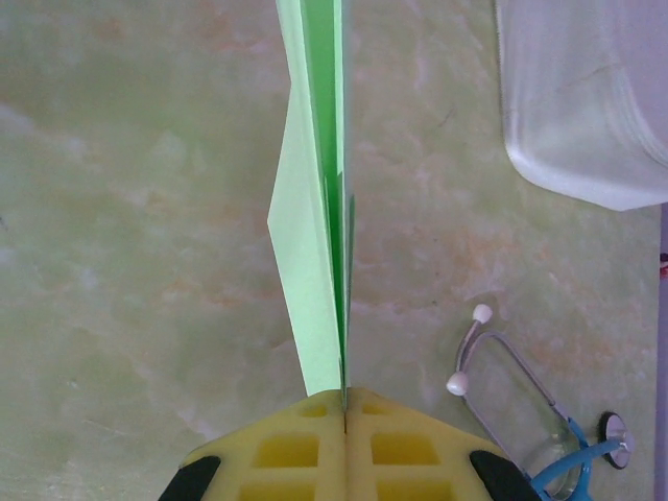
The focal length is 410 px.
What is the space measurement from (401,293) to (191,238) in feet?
0.419

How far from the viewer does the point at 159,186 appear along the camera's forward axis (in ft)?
0.592

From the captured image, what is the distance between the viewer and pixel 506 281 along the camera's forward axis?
12.17 inches

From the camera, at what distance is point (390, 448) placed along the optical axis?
0.235 ft

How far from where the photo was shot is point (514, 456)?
284 mm

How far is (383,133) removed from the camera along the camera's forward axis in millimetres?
259

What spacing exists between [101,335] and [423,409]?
182 mm

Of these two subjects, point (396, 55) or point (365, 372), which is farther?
point (396, 55)

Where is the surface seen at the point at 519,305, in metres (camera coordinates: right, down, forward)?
(0.141, 0.042, 0.314)

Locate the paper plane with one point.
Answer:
(313, 209)

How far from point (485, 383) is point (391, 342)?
8.6cm

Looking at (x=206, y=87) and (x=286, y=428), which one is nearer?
(x=286, y=428)

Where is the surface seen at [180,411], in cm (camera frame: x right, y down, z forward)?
(-6.7, 6.9, 17.3)

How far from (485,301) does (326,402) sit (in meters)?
0.236

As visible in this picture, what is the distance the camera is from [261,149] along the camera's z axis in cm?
21.0

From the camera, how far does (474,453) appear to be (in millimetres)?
63

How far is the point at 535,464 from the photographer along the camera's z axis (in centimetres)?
29.6

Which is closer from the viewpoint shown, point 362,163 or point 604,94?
point 362,163
